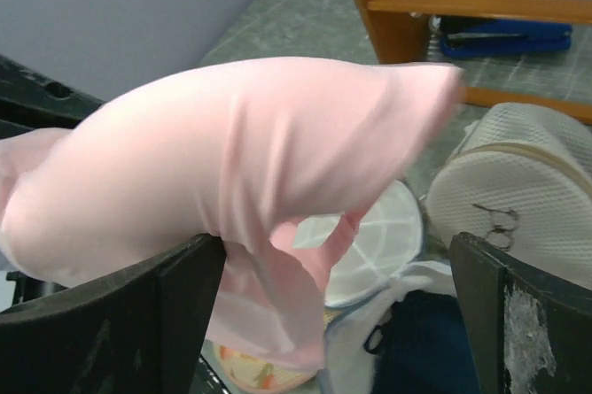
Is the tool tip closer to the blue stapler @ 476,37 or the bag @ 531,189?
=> the bag
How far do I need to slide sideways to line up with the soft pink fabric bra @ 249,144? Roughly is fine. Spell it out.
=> twenty-seven millimetres to the left
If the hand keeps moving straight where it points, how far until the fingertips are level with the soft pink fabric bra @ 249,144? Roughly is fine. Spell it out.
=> nine millimetres
